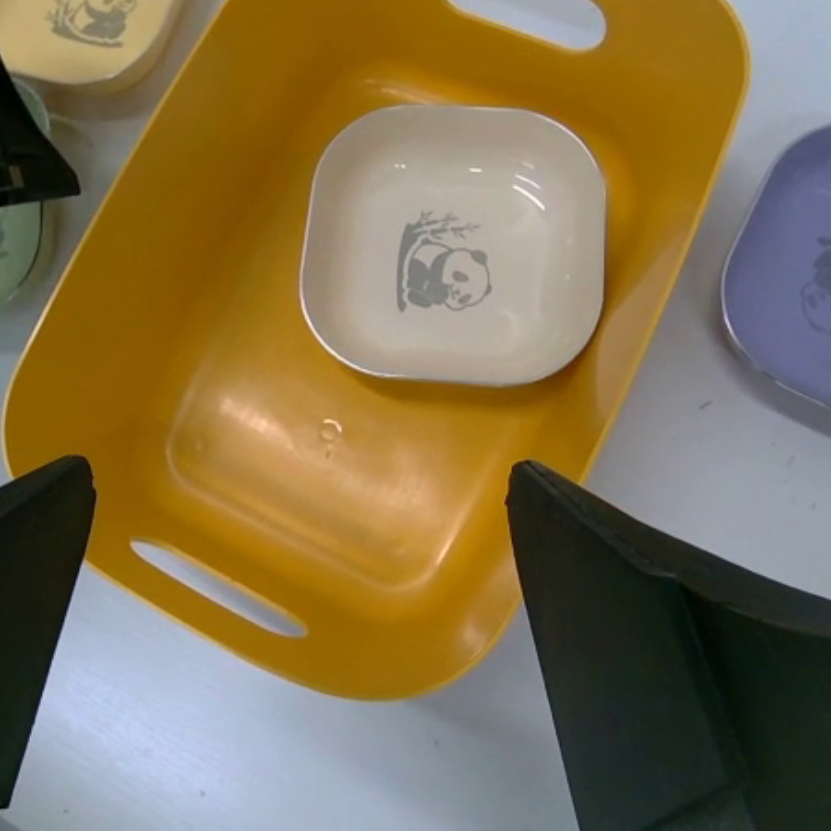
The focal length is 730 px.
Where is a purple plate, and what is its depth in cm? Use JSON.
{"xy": [811, 277], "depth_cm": 36.5}
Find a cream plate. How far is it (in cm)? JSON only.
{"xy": [453, 266], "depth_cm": 37.8}
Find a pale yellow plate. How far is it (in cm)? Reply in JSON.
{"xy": [80, 13], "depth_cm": 44.8}
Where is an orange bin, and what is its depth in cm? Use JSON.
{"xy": [335, 490], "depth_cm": 36.8}
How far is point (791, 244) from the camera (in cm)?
37.0
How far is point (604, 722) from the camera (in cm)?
9.8
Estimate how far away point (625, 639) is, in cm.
9.2
